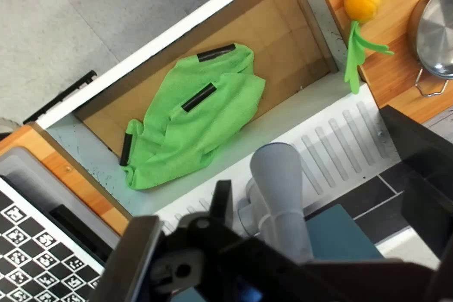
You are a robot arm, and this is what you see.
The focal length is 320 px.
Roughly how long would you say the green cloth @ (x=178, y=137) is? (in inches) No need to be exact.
10 inches
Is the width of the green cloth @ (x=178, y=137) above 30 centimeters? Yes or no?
no
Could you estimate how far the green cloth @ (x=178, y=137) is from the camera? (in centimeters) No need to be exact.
42 centimeters
